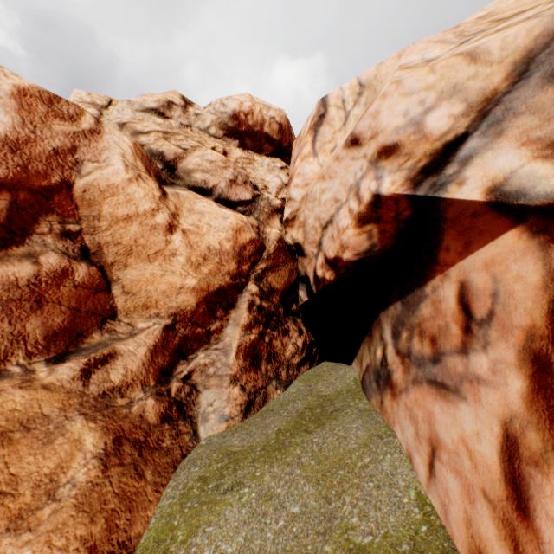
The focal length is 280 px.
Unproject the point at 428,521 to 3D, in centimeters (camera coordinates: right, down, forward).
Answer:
(208, 335, 380)

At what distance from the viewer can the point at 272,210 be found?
9.20m

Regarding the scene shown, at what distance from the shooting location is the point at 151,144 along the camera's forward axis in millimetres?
7895

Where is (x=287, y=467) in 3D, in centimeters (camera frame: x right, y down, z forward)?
(20, 357, 518)

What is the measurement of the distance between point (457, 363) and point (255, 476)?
13.3 ft

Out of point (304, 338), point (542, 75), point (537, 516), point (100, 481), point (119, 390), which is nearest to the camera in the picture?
point (537, 516)

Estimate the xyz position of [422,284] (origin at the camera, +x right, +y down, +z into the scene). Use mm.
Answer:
(2643, 133, 5020)

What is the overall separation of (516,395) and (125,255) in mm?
6822

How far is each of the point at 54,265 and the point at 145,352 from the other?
2501mm

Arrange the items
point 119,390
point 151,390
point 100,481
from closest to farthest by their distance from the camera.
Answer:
point 100,481, point 119,390, point 151,390

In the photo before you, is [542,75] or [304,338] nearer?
[542,75]

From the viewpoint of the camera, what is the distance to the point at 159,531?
4.61 m

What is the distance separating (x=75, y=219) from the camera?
554 centimetres

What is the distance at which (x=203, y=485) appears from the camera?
5289mm

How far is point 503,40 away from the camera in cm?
345

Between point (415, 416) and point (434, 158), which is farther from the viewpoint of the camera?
point (415, 416)

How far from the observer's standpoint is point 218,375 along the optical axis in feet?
23.7

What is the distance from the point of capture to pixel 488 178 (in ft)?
10.8

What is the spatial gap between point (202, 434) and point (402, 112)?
802cm

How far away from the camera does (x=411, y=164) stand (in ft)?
14.1

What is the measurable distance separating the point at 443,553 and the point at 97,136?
347 inches

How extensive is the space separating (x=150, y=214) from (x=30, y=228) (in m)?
2.08

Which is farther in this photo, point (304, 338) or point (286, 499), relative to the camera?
point (304, 338)
